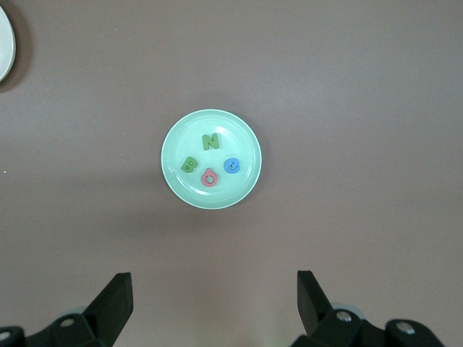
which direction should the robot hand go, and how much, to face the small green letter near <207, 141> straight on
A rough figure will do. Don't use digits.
left by four centimetres / up by eight centimetres

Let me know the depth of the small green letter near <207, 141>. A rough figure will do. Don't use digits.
fifty-seven centimetres

